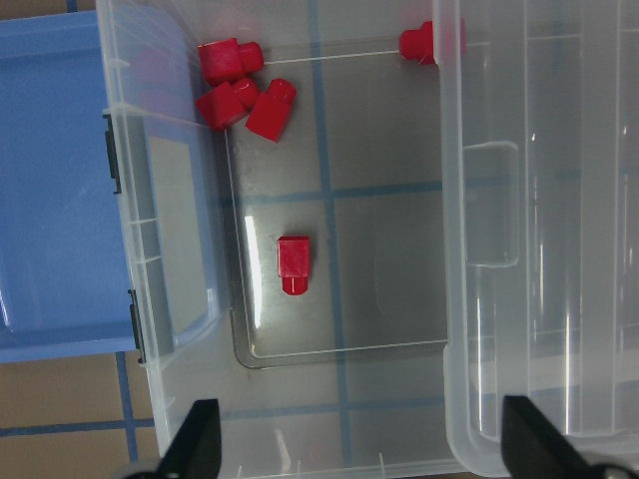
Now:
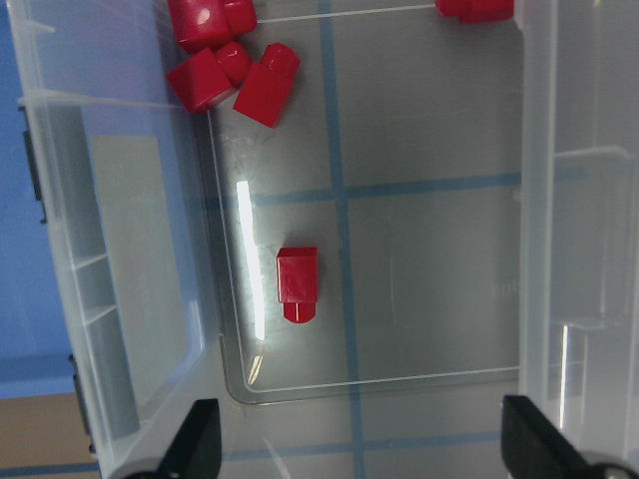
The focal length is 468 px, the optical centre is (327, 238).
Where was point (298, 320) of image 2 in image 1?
[293, 292]
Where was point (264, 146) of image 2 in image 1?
[268, 155]
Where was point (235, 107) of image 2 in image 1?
[246, 125]
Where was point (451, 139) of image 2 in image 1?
[412, 150]
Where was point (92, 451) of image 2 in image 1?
[142, 362]
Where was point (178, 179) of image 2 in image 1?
[202, 178]
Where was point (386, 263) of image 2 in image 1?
[364, 249]
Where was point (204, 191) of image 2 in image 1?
[221, 191]
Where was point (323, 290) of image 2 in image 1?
[314, 271]
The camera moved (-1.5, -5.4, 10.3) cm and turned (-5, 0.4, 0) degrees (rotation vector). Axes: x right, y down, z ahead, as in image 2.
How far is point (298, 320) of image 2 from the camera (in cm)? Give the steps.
In image 1: (293, 292)
Lens distortion: small
Without the rotation = (293, 292) rotated by (5, -0.4, 0) degrees = (290, 251)
Parallax in y = 251 - 320 = -69 px
Pixels from centre = 251 - 238 = 13 px
Depth = (focal length * move down - pixels from centre * move ahead) / parallax = (468 * (-5.4) - 13 * 10.3) / (-69) = (-2527.2 - 133.9) / (-69) = -2661.1 / (-69) = 38.6 cm
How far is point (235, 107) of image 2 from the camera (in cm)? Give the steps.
In image 1: (246, 125)
Lens distortion: small
Without the rotation = (246, 125) rotated by (5, -0.4, 0) degrees = (241, 81)
Parallax in y = 81 - 107 = -26 px
Pixels from centre = 81 - 238 = -157 px
Depth = (focal length * move down - pixels from centre * move ahead) / parallax = (468 * (-5.4) - (-157) * 10.3) / (-26) = (-2527.2 - (-1617.1)) / (-26) = -910.1 / (-26) = 35.0 cm
